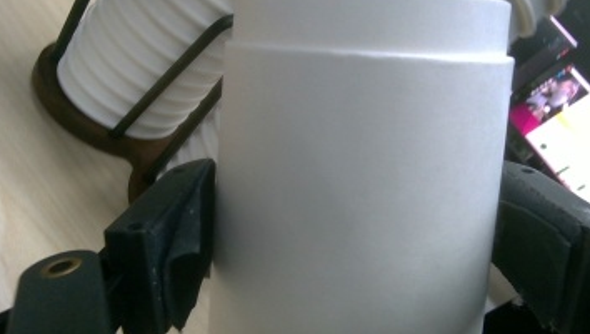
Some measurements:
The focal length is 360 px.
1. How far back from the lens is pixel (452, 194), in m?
0.060m
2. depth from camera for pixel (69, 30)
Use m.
0.231m
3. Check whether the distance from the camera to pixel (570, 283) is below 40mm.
no
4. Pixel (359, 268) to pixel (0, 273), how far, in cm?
18.0cm
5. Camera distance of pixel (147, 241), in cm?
6.1cm
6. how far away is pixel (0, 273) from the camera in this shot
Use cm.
16.9cm
